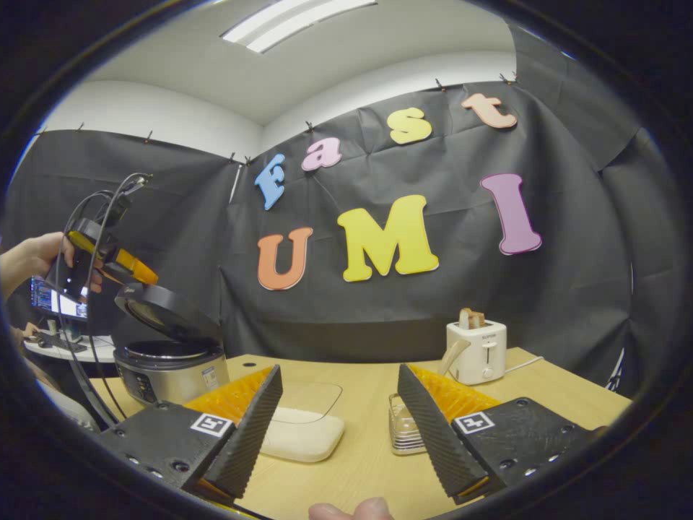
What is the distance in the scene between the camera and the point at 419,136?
2.874ft

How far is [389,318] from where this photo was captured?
810 mm

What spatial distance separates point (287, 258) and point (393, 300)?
0.549m

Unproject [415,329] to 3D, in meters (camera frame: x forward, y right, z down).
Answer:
(0.762, 0.240, 0.266)

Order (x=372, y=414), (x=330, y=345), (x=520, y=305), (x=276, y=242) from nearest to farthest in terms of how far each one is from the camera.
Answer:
(x=372, y=414), (x=520, y=305), (x=330, y=345), (x=276, y=242)

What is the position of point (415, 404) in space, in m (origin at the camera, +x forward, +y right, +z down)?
(0.102, 0.039, 0.088)

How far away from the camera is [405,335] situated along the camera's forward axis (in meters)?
0.775

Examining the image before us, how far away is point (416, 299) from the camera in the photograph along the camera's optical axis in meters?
0.778

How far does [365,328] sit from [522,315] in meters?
0.573

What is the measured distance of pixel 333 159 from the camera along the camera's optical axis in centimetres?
109.2

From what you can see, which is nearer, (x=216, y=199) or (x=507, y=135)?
(x=507, y=135)

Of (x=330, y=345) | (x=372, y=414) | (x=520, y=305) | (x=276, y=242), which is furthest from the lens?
(x=276, y=242)

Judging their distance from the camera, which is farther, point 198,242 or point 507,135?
point 198,242

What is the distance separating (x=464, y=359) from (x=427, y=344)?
273 millimetres

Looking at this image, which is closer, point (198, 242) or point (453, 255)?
point (453, 255)

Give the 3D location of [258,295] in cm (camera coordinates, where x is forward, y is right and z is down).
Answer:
(113.3, -44.6, 19.4)

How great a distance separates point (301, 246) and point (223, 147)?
5.561 ft

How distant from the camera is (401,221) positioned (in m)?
0.854

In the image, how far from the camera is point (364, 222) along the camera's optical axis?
0.931 meters

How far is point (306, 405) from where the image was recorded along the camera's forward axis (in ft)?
1.554

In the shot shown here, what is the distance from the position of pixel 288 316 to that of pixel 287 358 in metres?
0.232

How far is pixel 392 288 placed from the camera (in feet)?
2.714

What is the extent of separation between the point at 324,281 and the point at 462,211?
0.616 m
